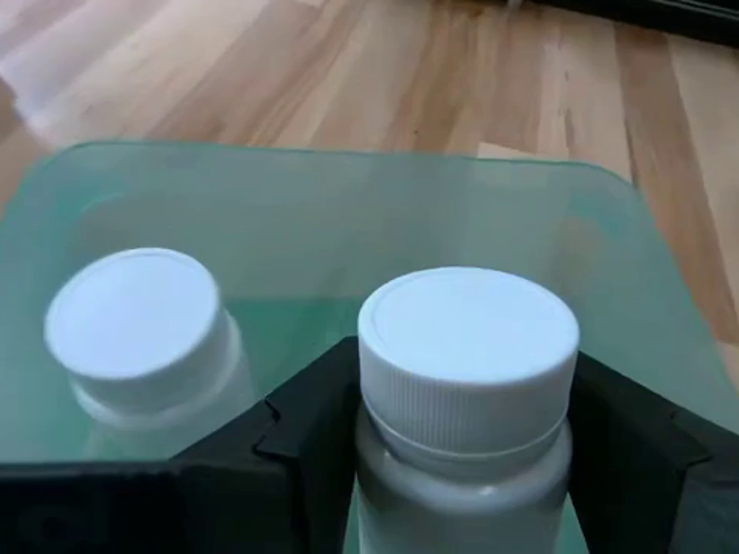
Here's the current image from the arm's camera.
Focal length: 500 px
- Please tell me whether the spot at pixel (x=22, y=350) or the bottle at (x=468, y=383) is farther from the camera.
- The spot at pixel (x=22, y=350)
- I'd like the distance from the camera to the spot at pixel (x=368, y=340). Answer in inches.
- 3.0 in
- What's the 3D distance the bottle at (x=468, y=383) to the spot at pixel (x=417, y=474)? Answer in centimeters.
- 1.9 cm
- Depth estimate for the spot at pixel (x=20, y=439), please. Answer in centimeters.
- 16.9 cm
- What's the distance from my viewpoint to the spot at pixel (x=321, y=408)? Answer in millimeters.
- 74 mm
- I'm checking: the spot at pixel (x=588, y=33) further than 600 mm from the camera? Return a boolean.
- False
